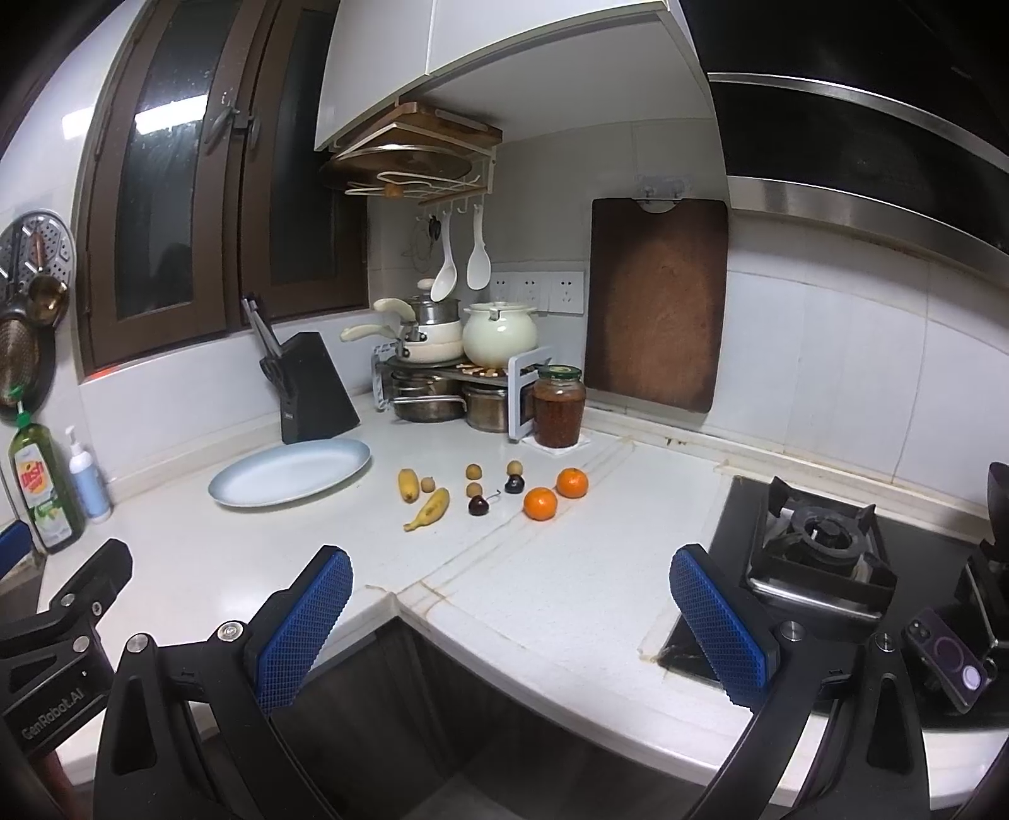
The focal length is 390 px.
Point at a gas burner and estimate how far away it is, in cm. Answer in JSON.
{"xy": [820, 543], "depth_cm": 36.6}
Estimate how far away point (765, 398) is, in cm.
59.9
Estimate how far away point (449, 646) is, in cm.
34.0
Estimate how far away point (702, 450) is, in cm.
69.6
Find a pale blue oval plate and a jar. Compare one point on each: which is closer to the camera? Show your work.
Pale blue oval plate: pixel (292, 472), depth ≈ 63.3 cm
Jar: pixel (559, 407), depth ≈ 70.8 cm
Compare the depths: 63.3 < 70.8
Answer: pale blue oval plate
